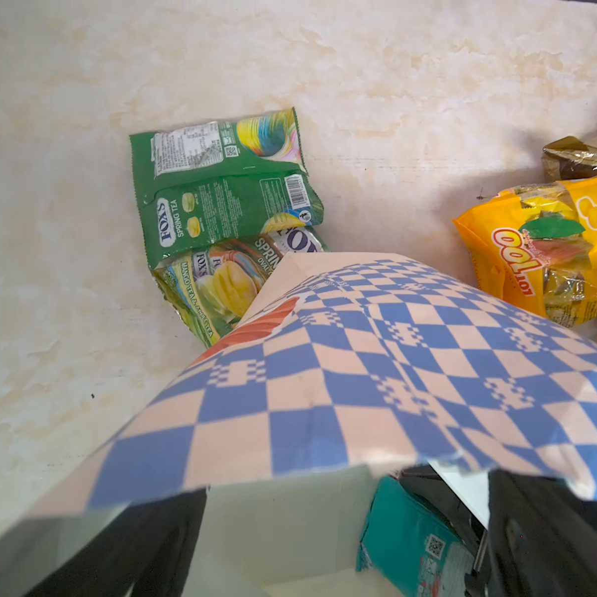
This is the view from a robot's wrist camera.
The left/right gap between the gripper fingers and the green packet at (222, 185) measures 11.0 centimetres left.
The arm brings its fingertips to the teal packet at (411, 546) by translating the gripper 5.8 centimetres right, 21.0 centimetres down and 9.0 centimetres forward.
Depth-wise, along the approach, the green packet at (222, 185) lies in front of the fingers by 26.4 centimetres.
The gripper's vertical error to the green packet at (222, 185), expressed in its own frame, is 2.4 centimetres up.
